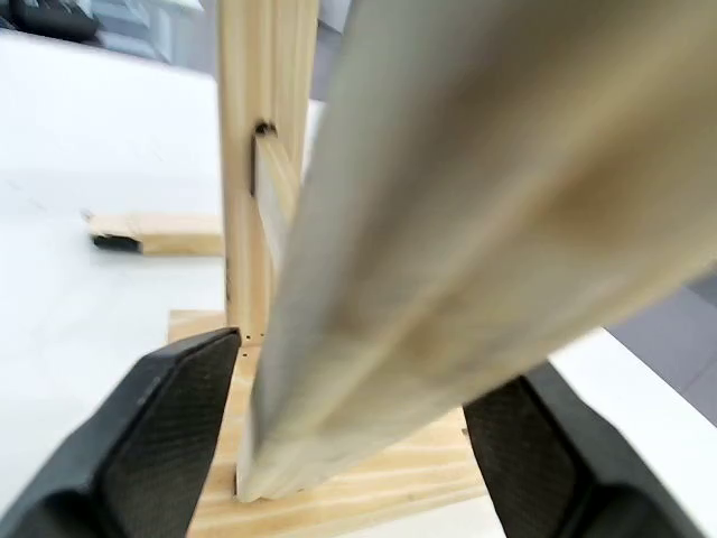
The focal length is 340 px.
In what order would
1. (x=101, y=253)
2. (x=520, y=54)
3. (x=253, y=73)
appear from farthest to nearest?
(x=101, y=253) > (x=253, y=73) > (x=520, y=54)

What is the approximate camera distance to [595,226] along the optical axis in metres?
0.047

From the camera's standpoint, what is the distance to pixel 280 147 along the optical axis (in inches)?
5.57

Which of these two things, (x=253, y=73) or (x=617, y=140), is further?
(x=253, y=73)

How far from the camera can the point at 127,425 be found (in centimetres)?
5.6

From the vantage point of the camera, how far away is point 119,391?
63 mm

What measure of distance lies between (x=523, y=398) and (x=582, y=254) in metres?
0.030

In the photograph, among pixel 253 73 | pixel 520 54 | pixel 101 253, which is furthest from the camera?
pixel 101 253

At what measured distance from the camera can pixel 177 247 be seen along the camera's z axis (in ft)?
0.896

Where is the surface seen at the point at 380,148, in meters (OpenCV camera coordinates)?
(0.004, -0.021, 0.048)

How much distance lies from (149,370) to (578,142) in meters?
0.079

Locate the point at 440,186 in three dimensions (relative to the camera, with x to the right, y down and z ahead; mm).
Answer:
(12, -15, 46)

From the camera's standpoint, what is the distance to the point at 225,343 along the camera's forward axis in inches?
3.45

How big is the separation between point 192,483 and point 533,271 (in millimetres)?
80

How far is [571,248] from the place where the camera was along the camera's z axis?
0.164 ft

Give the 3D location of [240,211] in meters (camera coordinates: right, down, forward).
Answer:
(-0.053, -0.042, 0.160)

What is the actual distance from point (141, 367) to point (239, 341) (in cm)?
3.0

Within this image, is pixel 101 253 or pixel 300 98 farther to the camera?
pixel 101 253

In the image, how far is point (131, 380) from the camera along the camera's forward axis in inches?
2.58

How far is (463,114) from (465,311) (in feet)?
0.105

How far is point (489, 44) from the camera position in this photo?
3.7cm

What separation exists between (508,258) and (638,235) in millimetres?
17
